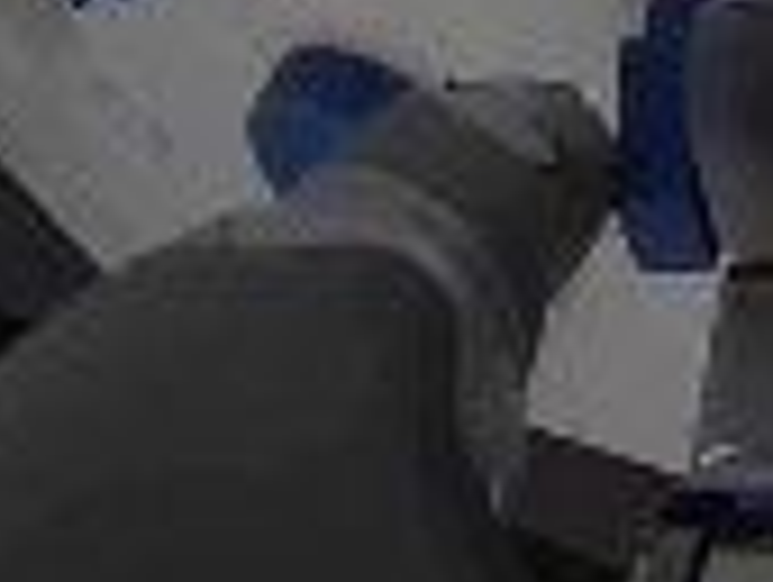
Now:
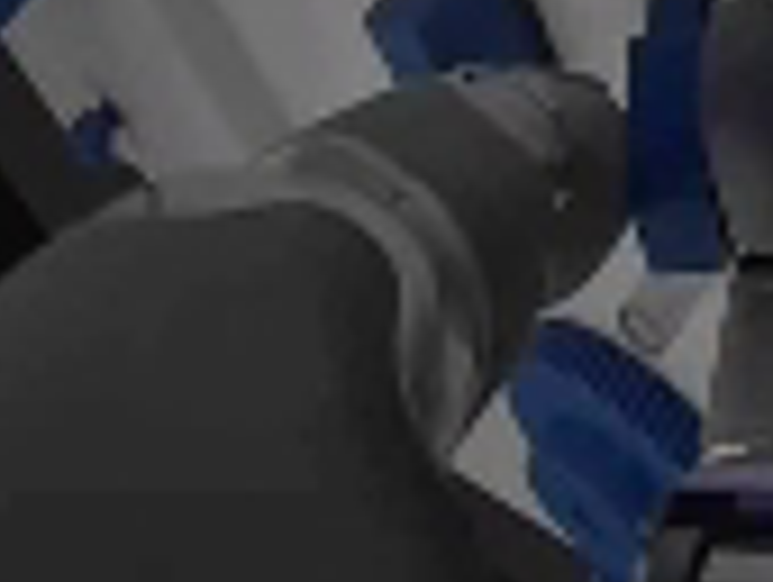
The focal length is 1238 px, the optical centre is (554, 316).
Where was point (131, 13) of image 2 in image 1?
out of view
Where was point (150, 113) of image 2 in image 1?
out of view
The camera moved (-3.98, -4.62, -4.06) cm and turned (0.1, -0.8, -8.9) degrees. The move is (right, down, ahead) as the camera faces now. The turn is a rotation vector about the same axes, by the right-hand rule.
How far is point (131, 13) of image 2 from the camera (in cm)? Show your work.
Same point in image 1: out of view, so can't triangulate
Estimated depth ≈ 28.2 cm
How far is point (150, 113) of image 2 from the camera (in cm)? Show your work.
Same point in image 1: out of view, so can't triangulate
Estimated depth ≈ 32.7 cm
